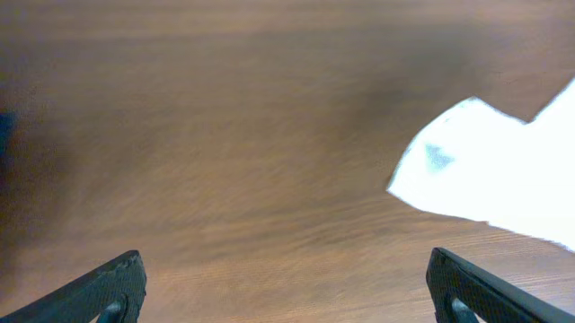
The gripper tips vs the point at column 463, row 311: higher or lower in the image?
higher
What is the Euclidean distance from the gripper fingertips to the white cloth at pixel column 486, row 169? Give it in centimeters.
32.8
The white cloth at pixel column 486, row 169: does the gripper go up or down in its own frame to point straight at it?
down
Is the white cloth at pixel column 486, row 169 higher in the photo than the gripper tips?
yes
